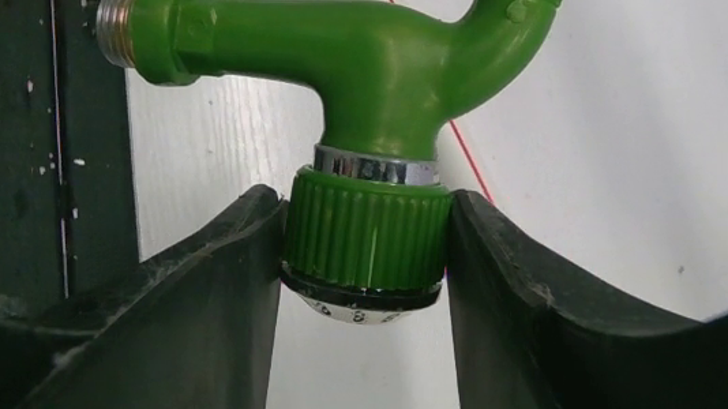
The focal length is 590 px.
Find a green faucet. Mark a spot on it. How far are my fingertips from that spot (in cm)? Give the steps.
Where the fingertips would meet: pixel (364, 200), depth ≈ 14.9 cm
Green faucet: pixel (401, 70), depth ≈ 12.7 cm
Ahead = object depth - fingertip depth = 12.7 - 14.9 = -2.2 cm
Right of the fingertips ≈ 0.8 cm
Down from the fingertips ≈ -3.1 cm
Total distance = √(ahead² + right² + down²) = √((-2.2)² + 0.8² + (-3.1)²) = 3.9 cm
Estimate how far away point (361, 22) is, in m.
0.129
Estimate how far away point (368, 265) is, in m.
0.120
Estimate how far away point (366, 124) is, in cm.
12.7
